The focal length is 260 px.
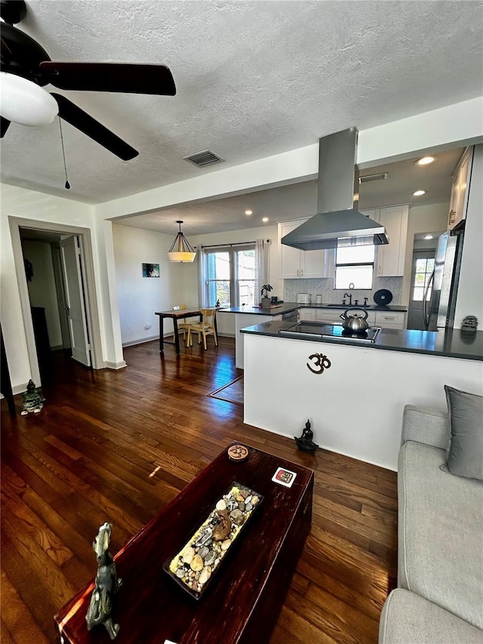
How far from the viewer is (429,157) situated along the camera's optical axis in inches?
97.3

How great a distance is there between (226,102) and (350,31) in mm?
770

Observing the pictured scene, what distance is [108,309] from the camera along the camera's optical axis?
13.7ft

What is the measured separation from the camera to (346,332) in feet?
7.23

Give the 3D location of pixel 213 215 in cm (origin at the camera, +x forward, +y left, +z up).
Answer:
(468, 51, 193)

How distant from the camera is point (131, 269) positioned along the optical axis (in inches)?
226

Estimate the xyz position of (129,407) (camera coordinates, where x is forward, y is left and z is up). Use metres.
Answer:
(3.00, 1.30, -0.99)

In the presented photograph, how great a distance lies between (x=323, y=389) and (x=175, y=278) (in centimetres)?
556

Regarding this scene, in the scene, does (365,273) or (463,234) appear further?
(365,273)

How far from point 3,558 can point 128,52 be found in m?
2.73

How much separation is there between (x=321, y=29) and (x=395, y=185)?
2612 mm

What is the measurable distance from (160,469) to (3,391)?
2196mm

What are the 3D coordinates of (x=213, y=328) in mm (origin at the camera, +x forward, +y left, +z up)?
(5500, 603, -129)

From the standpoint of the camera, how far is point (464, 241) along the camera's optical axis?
7.37ft

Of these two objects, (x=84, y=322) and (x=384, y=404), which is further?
(x=84, y=322)

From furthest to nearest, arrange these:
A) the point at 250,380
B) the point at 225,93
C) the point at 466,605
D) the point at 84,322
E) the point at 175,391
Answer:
1. the point at 84,322
2. the point at 175,391
3. the point at 250,380
4. the point at 225,93
5. the point at 466,605

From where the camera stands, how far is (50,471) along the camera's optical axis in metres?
2.00

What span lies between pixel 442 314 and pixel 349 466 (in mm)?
1684

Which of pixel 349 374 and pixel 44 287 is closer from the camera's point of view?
pixel 349 374

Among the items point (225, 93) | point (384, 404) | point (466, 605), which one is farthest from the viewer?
point (384, 404)

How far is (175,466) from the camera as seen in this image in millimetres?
2045

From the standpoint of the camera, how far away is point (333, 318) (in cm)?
461

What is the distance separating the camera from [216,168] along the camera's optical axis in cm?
268
